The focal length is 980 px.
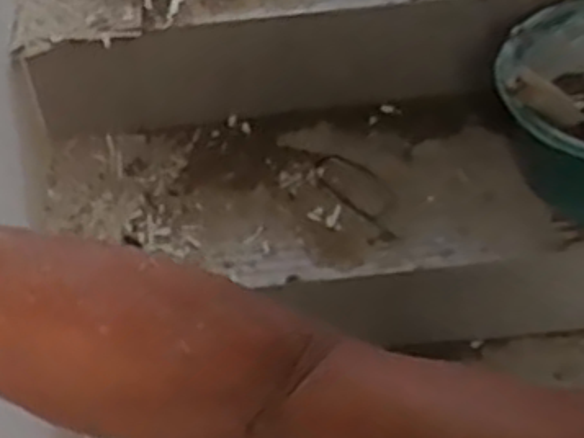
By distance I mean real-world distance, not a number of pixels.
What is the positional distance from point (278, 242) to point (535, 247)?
302 millimetres

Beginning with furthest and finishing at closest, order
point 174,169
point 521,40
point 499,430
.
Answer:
point 174,169, point 521,40, point 499,430

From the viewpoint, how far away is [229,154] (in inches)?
48.72

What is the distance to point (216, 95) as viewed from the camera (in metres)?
1.307

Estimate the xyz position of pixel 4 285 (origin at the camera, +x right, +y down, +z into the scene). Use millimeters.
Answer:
(-90, 21, 304)

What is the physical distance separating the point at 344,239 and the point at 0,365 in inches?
33.42

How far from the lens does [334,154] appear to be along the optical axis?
48.64 inches

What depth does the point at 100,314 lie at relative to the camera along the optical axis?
0.333 m

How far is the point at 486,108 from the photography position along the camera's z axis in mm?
1319

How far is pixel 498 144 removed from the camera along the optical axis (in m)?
1.227

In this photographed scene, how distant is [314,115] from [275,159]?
0.134m

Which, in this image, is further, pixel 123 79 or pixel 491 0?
pixel 123 79

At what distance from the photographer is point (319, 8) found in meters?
1.150

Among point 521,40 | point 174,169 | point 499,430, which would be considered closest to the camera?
point 499,430

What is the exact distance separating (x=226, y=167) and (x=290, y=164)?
0.081m

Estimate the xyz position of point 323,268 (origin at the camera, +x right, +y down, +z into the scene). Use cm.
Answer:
(3.6, 5.7, 112.9)

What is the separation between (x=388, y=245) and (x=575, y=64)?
31.3 cm

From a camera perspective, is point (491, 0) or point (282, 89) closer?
point (491, 0)

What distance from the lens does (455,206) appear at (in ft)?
3.928

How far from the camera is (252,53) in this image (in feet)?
4.011

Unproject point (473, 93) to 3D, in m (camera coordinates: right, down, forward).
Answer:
(0.237, -0.163, 1.282)

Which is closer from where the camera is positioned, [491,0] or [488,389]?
[488,389]

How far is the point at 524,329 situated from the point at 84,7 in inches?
26.42
